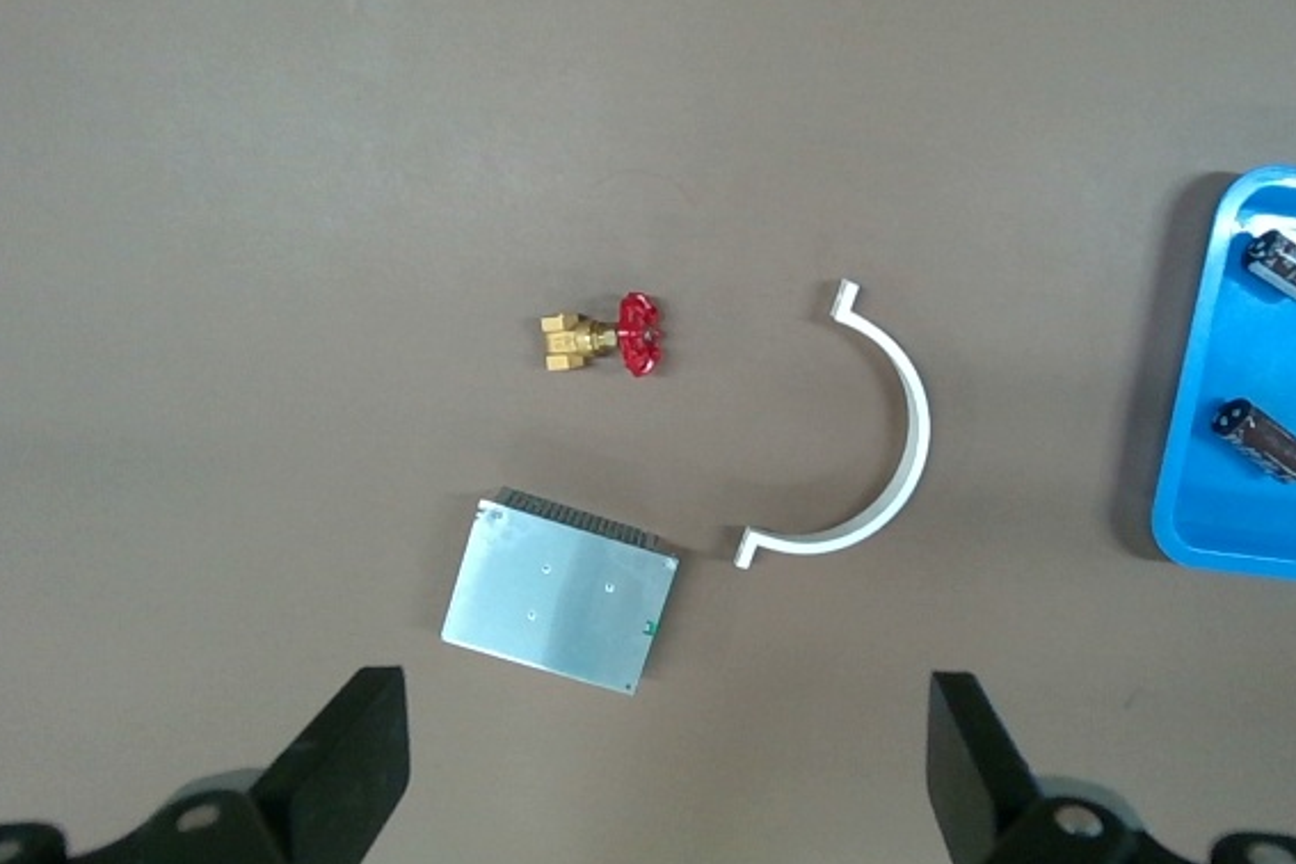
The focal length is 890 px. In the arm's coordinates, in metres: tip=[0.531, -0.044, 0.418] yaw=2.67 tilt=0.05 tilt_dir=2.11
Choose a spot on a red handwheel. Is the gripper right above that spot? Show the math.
Red handwheel: pixel (641, 330)
Spot straight below the gripper: (680, 406)
Gap right in the picture ≈ -0.022 m
Gap up in the picture ≈ 0.053 m
Picture right, in the arm's axes = (cos(yaw), sin(yaw)) = (cos(2.67), sin(2.67)) = (-0.891, 0.454)
Picture up, in the arm's axes = (-sin(yaw), cos(yaw)) = (-0.454, -0.891)
Move = gap right × picture right + gap up × picture up = -0.022 × (-0.891, 0.454) + 0.053 × (-0.454, -0.891) = (-0.004, -0.057) m
New position = tip + move = (0.531, -0.044) + (-0.004, -0.057) = (0.527, -0.101) m
Distance to move = √((-0.004)² + (-0.057)²) = 0.057 m
Lined up (within 0.02 m)? 0.057 ≥ 0.02, so no
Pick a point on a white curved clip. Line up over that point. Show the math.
White curved clip: pixel (869, 522)
Spot straight below the gripper: (680, 406)
Gap right in the picture ≈ 0.121 m
Gap up in the picture ≈ -0.076 m
Picture right, in the arm's axes = (cos(yaw), sin(yaw)) = (cos(2.67), sin(2.67)) = (-0.891, 0.454)
Picture up, in the arm's axes = (-sin(yaw), cos(yaw)) = (-0.454, -0.891)
Move = gap right × picture right + gap up × picture up = 0.121 × (-0.891, 0.454) + (-0.076) × (-0.454, -0.891) = (-0.073, 0.123) m
New position = tip + move = (0.531, -0.044) + (-0.073, 0.123) = (0.458, 0.079) m
Distance to move = √((-0.073)² + 0.123²) = 0.143 m
Already lined up (within 0.02 m)? 0.143 ≥ 0.02, so no
